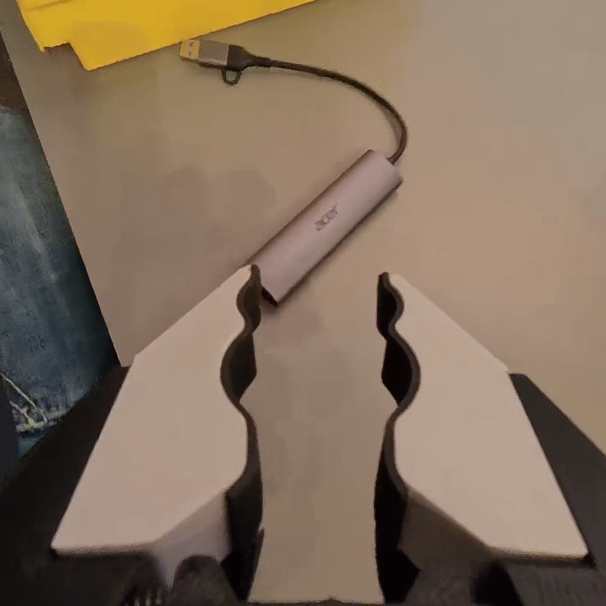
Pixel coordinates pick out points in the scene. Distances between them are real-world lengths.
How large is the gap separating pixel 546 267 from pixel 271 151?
0.596 ft

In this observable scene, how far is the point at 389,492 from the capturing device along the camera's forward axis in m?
0.073

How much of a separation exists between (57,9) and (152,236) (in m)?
0.138

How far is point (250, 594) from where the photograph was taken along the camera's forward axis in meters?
0.205

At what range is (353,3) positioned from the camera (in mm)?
356

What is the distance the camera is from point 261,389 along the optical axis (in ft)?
0.794

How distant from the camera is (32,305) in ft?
0.945

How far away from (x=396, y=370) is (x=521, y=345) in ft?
0.584

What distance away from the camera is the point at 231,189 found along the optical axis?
11.43 inches

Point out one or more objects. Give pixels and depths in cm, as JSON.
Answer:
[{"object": "USB plug", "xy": [205, 53], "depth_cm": 31.8}, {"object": "grey table", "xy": [516, 246], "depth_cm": 27.7}, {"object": "grey hub", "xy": [329, 227], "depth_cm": 26.3}]

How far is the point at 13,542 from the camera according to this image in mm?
63

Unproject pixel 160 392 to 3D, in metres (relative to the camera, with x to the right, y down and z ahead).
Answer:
(-0.026, 0.017, 0.088)

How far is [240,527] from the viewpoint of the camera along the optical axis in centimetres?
7.4

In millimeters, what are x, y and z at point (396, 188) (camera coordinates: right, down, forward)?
(57, -68, 281)

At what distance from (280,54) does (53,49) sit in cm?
15.4

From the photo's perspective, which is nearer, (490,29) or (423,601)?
(423,601)
